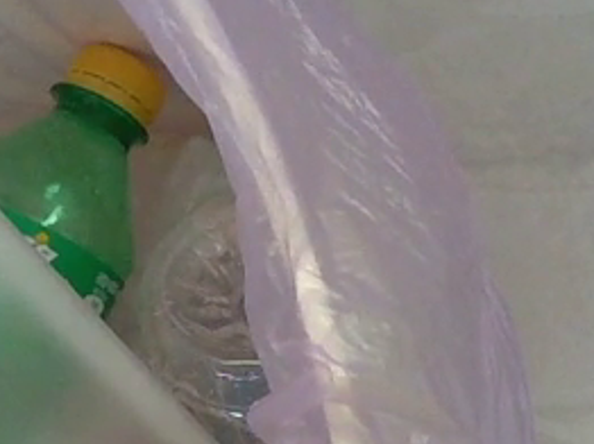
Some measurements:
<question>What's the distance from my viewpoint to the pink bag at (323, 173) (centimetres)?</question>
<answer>9.2 centimetres from the camera.</answer>
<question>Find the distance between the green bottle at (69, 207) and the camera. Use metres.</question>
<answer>Its depth is about 0.281 metres.</answer>
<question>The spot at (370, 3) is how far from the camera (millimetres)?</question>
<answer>The depth is 402 millimetres.</answer>
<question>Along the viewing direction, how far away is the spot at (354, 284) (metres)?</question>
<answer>Depth: 0.090 metres.</answer>
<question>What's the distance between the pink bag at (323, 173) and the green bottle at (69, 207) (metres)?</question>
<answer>Around 0.202 metres.</answer>
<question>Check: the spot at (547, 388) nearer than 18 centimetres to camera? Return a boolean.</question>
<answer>False</answer>
